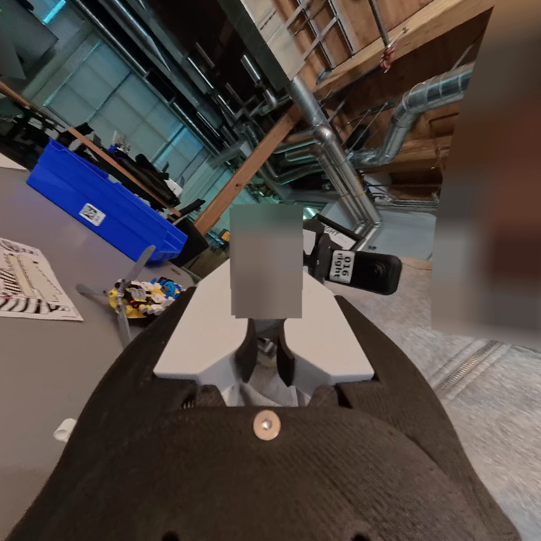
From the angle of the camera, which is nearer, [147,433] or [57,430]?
[147,433]

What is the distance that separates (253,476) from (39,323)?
0.247 meters

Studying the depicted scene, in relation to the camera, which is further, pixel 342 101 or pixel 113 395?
pixel 342 101

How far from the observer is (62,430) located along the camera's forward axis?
136 mm

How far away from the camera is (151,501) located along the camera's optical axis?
0.040m

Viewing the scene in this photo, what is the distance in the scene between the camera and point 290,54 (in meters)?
2.281

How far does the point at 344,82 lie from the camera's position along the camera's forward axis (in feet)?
8.140

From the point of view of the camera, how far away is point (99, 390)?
0.198 feet

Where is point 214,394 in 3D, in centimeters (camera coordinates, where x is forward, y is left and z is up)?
(5.9, 1.4, -3.2)

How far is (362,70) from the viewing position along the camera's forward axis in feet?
7.365

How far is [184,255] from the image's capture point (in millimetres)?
2758

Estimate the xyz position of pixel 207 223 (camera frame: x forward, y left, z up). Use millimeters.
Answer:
(2949, 818, 606)

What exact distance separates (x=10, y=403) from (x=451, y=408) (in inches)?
13.96

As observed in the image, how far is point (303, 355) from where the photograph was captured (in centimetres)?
6.9

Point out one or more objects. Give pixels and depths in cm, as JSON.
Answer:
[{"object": "sticker sheet", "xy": [26, 286], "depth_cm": 22.0}, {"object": "blue bin", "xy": [102, 204], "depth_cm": 47.4}]

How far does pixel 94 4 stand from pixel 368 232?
671.1cm

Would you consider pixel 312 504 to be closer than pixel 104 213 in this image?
Yes

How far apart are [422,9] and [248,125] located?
2557 mm
